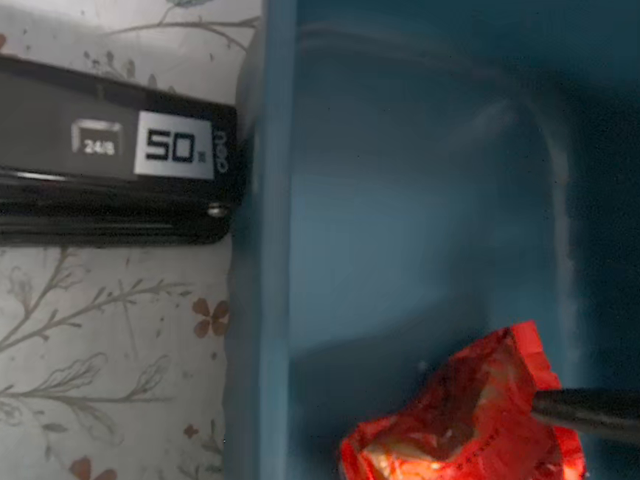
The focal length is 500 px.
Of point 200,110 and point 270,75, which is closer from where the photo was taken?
point 270,75

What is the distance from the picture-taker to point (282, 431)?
7.9 cm

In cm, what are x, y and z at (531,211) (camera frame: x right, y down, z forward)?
(7.9, -1.0, 20.2)

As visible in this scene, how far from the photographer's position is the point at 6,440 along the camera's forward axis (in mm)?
119

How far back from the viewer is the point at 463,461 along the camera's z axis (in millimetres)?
128

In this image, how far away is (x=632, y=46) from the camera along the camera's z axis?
184 mm

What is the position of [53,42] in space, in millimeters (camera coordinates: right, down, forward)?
(-77, -53, 137)

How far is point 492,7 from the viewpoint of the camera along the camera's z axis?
17.6cm

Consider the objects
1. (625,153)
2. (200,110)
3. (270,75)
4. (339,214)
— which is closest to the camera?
(270,75)

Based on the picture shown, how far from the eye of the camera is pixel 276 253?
84mm

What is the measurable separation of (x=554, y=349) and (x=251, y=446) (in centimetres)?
15.3

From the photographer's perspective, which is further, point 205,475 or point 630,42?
point 630,42

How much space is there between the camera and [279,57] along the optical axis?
0.09m

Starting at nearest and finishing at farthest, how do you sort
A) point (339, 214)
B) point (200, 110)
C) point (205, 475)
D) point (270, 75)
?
point (270, 75) < point (200, 110) < point (205, 475) < point (339, 214)

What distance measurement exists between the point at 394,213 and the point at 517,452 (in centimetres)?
7.6

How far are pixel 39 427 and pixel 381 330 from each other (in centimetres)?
10.5

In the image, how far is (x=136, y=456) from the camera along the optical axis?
13.2 cm

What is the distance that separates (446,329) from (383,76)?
0.09 metres

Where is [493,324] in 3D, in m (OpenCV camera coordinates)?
(0.061, 0.029, 0.186)

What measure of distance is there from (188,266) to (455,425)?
86mm

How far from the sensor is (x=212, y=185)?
0.12 meters

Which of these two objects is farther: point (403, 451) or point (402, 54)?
point (402, 54)
